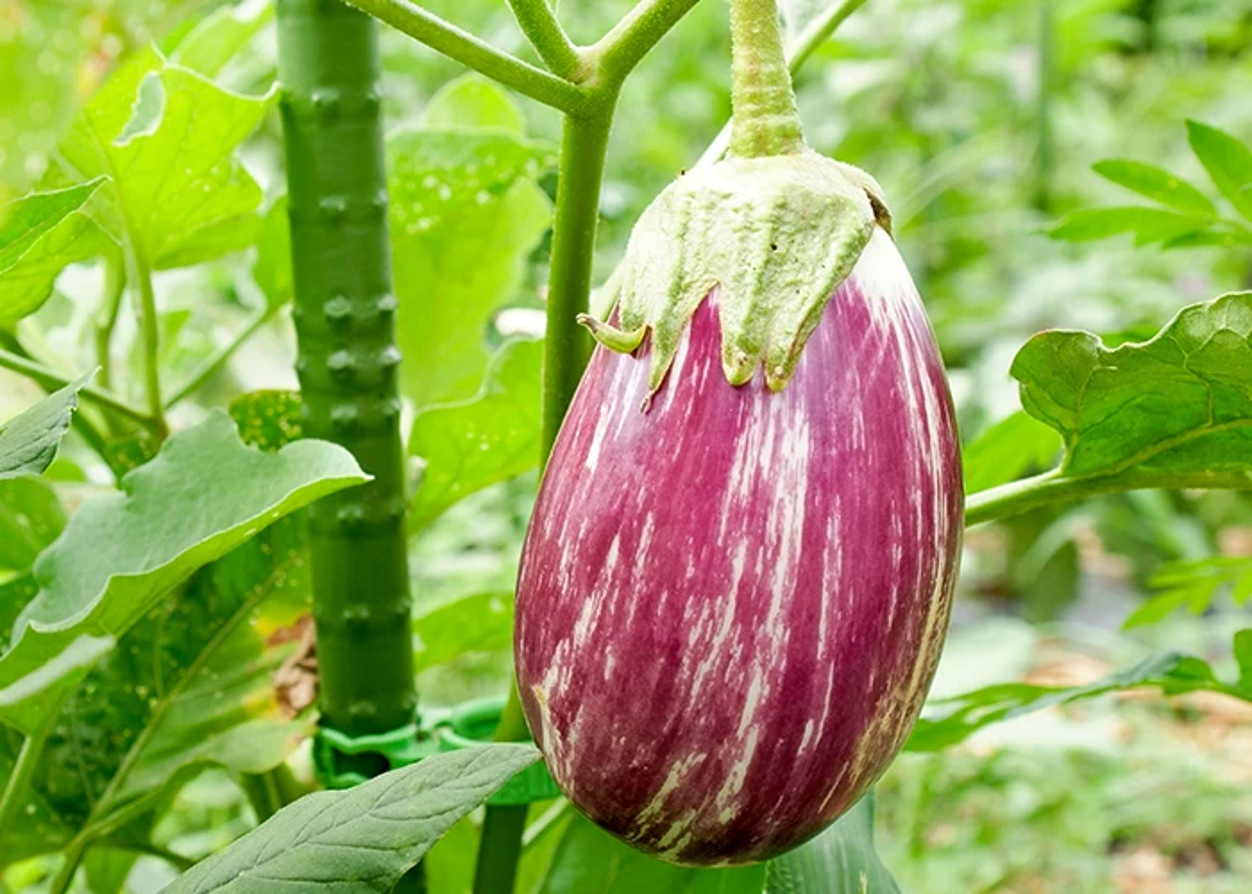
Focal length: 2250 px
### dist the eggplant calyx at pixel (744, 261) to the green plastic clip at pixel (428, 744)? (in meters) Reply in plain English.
My estimate is 0.17 meters.

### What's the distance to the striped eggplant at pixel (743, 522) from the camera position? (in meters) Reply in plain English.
I'd estimate 0.40 meters.

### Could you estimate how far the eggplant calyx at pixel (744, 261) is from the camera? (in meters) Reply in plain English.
About 0.42 meters from the camera.

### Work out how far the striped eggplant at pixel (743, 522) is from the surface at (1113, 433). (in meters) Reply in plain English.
0.11 meters or so.

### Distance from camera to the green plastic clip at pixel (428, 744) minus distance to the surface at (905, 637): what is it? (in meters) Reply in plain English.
Around 0.12 meters deeper.

